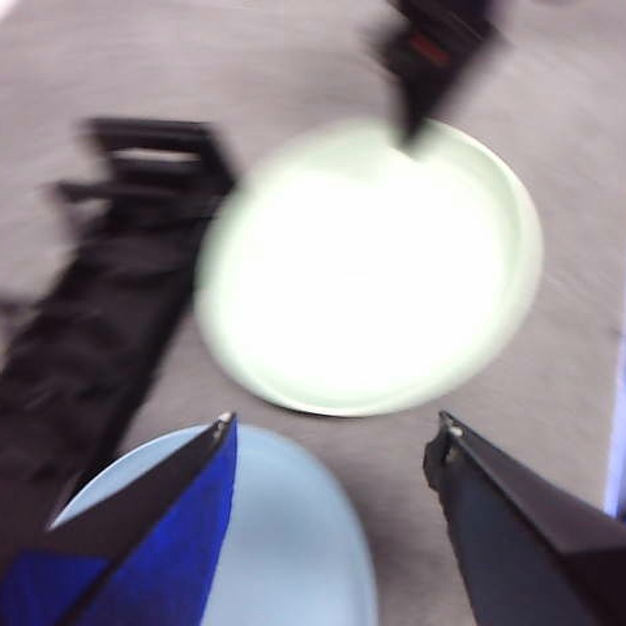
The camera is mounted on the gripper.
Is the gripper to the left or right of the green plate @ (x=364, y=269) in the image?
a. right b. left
b
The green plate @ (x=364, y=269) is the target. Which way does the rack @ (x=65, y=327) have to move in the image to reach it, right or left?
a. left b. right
b
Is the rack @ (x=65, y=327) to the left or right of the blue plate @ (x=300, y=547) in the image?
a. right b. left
b
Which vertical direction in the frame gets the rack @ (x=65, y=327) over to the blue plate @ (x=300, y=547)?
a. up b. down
b
